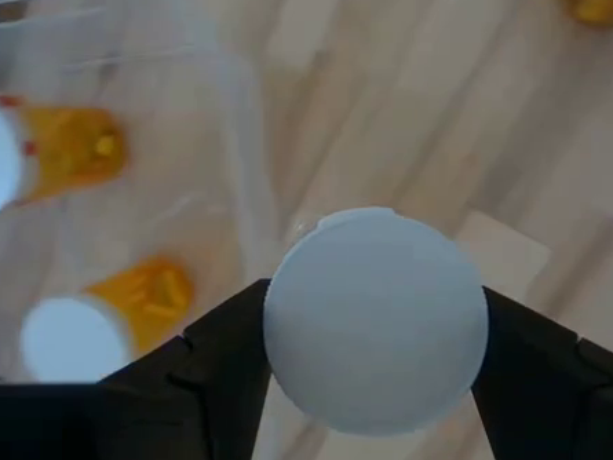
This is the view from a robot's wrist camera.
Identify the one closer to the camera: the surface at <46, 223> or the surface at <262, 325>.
the surface at <262, 325>

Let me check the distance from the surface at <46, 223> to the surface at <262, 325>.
8.1 in

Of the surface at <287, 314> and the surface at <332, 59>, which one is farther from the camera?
the surface at <332, 59>

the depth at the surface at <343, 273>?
3.3 in

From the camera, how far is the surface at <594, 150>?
7.3 in

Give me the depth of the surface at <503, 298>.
3.7 in

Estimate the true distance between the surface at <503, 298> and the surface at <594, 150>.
5.2 in

